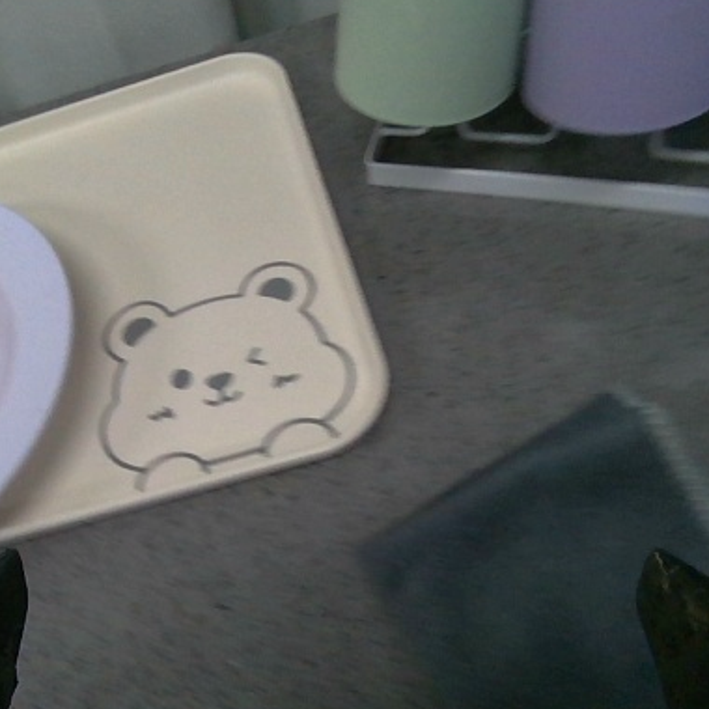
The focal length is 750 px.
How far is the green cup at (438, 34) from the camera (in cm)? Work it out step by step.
Real size ≈ 7.4 cm
Edge pixels: (339, 29), (521, 39)
Size in the image = √((521 − 339)² + (39 − 29)²) = 182 px
Distance from the camera = focal length × real size ÷ size in the image = 750 × 7.4 ÷ 182 = 30.5 cm
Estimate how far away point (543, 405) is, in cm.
29.9
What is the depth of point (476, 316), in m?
0.33
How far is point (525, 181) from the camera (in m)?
0.35
